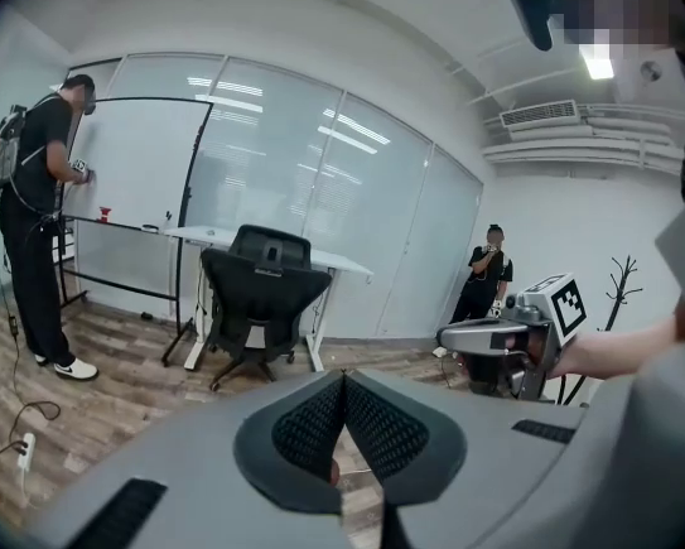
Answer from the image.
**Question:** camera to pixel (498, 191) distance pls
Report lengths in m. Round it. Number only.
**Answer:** 2.09

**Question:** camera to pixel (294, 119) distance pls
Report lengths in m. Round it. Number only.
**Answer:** 1.25

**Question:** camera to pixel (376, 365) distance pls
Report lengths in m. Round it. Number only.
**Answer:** 1.66

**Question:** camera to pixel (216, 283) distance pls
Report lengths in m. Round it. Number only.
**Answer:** 0.69

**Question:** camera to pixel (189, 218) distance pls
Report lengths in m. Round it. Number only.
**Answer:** 1.20

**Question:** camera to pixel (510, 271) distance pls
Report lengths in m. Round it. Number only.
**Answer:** 1.63

